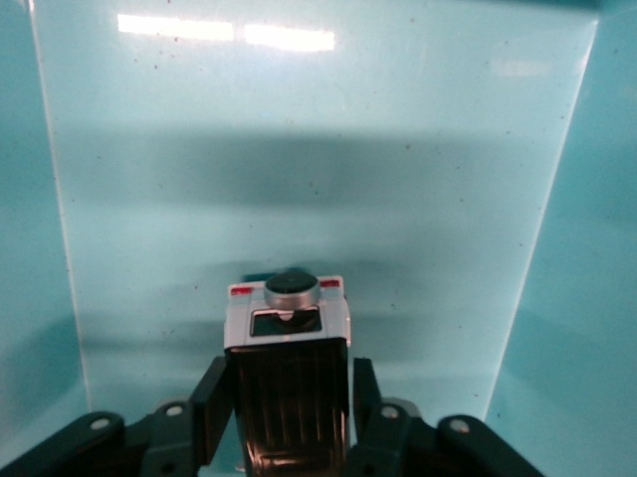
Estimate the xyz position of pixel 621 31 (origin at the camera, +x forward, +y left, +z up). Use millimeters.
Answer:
(148, -116, 81)

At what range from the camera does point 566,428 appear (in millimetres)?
167

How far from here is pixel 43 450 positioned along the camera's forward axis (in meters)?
0.100

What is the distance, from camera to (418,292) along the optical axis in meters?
0.192

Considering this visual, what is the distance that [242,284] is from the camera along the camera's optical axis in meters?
0.164

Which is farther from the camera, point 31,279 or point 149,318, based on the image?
point 149,318

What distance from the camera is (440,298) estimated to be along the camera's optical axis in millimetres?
194

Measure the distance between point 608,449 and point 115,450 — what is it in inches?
6.85

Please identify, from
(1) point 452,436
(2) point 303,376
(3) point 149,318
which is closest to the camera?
(1) point 452,436

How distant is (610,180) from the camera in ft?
0.493

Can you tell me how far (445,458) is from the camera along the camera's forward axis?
102mm

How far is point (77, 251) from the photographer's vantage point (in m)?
0.168

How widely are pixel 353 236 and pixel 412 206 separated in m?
0.030

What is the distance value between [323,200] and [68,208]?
0.357 feet

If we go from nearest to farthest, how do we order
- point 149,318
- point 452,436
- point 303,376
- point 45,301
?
point 452,436, point 303,376, point 45,301, point 149,318

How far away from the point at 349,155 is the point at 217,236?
0.224 ft

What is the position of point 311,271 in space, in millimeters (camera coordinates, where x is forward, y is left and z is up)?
(182, 5, -15)

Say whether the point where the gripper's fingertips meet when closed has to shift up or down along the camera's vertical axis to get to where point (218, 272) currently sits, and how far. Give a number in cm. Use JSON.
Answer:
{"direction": "up", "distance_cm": 4.5}

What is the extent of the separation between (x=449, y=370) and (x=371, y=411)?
0.110 metres

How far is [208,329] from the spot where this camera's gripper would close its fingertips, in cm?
5.2

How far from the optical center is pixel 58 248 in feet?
0.532

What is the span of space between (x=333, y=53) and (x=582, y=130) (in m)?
0.112

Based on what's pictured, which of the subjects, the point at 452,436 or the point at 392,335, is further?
the point at 392,335

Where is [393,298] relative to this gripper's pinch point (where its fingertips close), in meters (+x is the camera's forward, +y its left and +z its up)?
(0.028, -0.047, 0.031)

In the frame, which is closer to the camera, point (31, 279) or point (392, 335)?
point (31, 279)

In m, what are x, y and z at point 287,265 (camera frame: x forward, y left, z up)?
(0.180, 0.016, -0.012)

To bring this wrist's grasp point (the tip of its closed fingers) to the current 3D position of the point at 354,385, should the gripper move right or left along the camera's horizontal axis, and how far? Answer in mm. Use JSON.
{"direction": "right", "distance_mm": 23}
